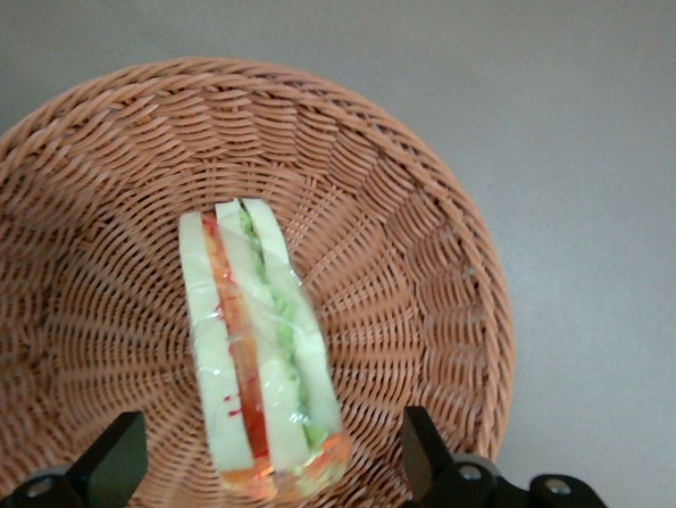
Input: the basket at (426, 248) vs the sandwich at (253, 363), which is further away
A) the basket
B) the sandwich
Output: A) the basket
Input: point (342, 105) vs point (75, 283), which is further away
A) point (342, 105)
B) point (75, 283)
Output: B) point (75, 283)
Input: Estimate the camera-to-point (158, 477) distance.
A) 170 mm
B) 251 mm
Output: B) 251 mm
